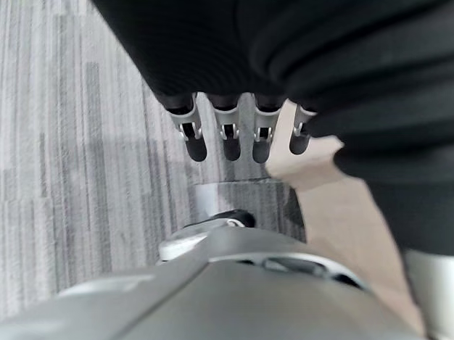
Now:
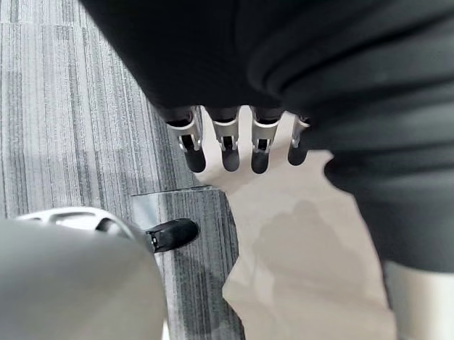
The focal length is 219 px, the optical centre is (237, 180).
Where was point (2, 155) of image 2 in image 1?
[84, 141]
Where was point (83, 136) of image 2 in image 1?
[152, 125]
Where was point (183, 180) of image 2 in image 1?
[241, 172]
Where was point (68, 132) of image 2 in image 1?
[140, 121]
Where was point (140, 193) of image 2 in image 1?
[202, 182]
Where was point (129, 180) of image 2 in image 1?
[193, 169]
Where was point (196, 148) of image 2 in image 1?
on the gripper
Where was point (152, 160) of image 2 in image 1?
[213, 151]
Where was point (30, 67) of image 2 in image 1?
[106, 58]
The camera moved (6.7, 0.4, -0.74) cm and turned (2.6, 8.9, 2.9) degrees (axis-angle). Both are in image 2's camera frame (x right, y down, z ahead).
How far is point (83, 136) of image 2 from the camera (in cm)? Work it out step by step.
Same point in image 1: (152, 125)
Lens distortion: small
Without the rotation = (152, 125) rotated by (-2.6, -8.9, -2.9) degrees = (108, 137)
Parallax in x = 108 - 83 = 25 px
Pixels from centre = 108 - 237 = -129 px
Depth = (focal length * move right - pixels from centre * move ahead) / parallax = (219 * 6.7 - (-129) * (-0.74)) / 25 = (1467.3 - 95.46) / 25 = 1371.84 / 25 = 54.9 cm
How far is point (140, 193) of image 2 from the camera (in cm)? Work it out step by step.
Same point in image 1: (202, 182)
Lens distortion: small
Without the rotation = (202, 182) rotated by (-2.6, -8.9, -2.9) degrees = (166, 195)
Parallax in x = 166 - 140 = 26 px
Pixels from centre = 166 - 237 = -71 px
Depth = (focal length * move right - pixels from centre * move ahead) / parallax = (219 * 6.7 - (-71) * (-0.74)) / 26 = (1467.3 - 52.54) / 26 = 1414.76 / 26 = 54.4 cm
